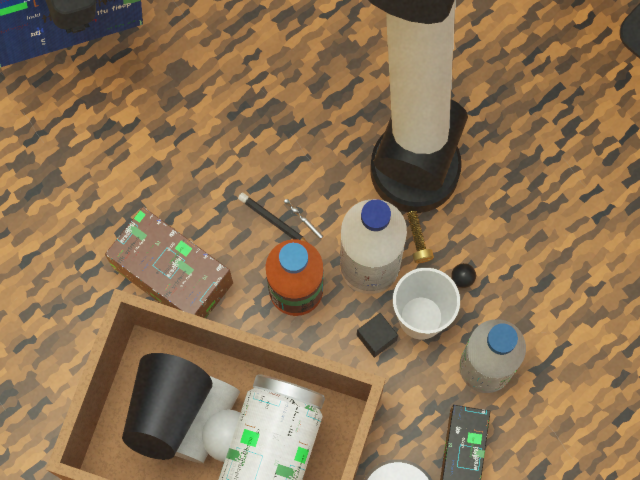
**How far is the bottle near column 492, row 355 from the jar near column 274, row 432? Report lengths in meters.**
0.24

**Report the point-to-point distance between the spot at column 394, row 184 and the bolt near column 419, row 240. Report lengths in meters.**
0.07

**What distance is the jar near column 274, row 432 from the camera at? Report lengths in meters.**
1.48

**Let me check the distance from the spot at column 366, row 216 to the cup near column 164, row 404. Report lengths in meters.**
0.28

**Work out how far the bottle near column 492, row 355 is from the camera's viewpoint. Report lengths in meters.**
1.53

